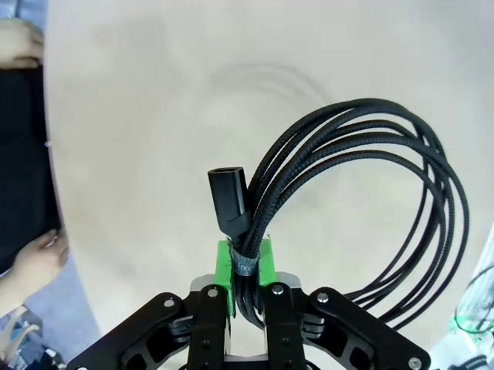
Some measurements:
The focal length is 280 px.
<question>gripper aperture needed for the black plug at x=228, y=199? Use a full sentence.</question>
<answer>The true width of the black plug at x=228, y=199 is 16 millimetres.</answer>
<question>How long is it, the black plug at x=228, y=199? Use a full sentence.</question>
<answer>End to end, the black plug at x=228, y=199 spans about 36 millimetres.</answer>
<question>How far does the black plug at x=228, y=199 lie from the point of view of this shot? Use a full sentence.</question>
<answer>The distance between the lens and the black plug at x=228, y=199 is 125 millimetres.</answer>
